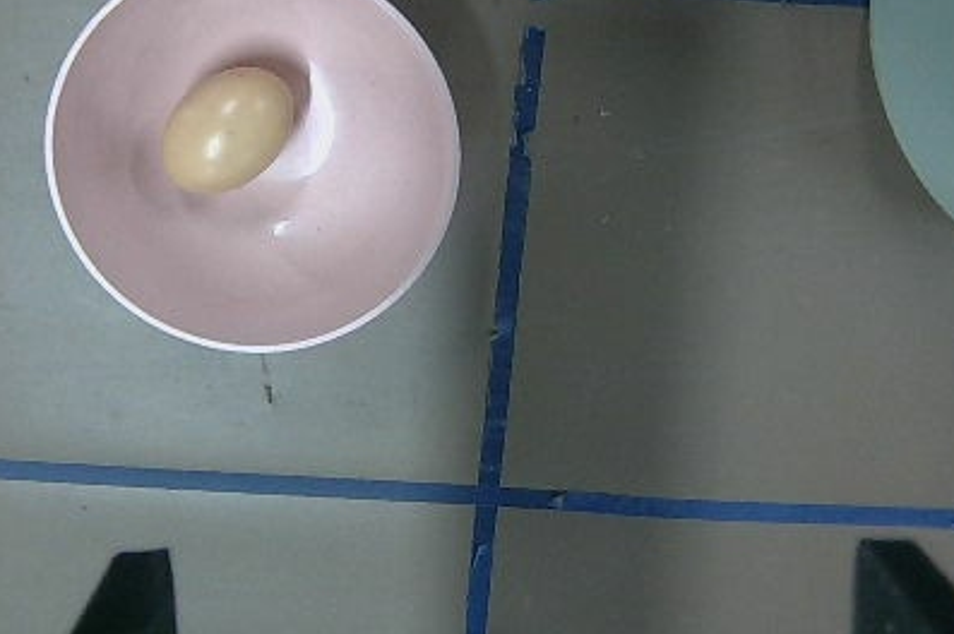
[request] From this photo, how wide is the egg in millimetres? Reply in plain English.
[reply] The egg: about 59 mm.
